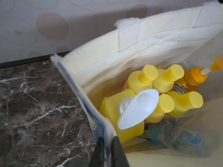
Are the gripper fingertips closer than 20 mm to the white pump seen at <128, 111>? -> Nope
